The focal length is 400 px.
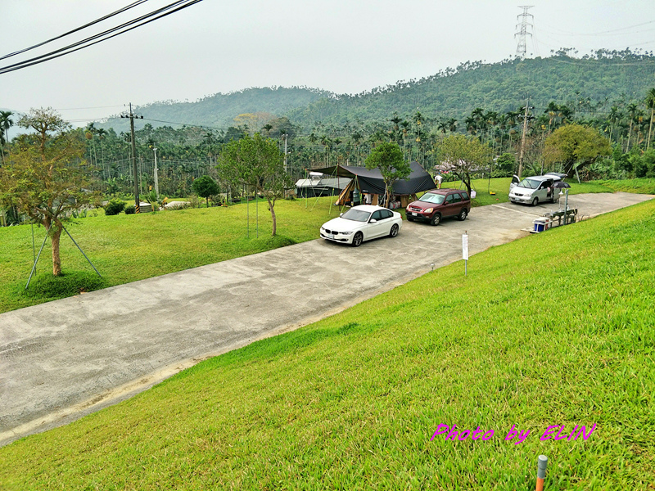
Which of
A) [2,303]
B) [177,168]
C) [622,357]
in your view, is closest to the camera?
[622,357]

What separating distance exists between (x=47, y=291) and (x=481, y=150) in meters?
24.5

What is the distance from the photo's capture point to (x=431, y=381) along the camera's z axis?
381 cm

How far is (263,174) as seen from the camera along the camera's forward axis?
1664cm

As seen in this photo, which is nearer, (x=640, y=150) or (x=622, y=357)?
(x=622, y=357)

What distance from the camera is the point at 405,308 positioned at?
7.56m

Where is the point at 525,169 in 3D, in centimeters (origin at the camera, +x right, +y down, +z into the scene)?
(2219, -850, 4500)

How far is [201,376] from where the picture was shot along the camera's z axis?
251 inches

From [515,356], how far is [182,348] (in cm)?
661

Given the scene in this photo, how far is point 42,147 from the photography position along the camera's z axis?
11281 mm

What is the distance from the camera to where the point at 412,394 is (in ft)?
12.1

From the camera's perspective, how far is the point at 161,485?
326 cm

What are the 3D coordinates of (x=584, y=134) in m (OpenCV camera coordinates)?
(22.04, -9.49, 34.31)

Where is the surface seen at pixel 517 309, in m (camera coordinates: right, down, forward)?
(2.44, 0.83, 5.15)

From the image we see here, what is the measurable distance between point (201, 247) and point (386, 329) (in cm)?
1144

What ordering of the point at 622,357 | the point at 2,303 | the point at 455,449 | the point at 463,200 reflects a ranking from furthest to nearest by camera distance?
the point at 463,200 > the point at 2,303 > the point at 622,357 > the point at 455,449

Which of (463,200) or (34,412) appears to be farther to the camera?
(463,200)

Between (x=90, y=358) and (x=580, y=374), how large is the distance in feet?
27.0

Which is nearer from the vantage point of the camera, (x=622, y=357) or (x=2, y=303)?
(x=622, y=357)

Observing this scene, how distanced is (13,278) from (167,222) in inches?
352

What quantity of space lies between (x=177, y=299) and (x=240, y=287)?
69.6 inches

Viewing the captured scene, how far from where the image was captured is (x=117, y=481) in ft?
11.4

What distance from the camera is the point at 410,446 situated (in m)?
2.95
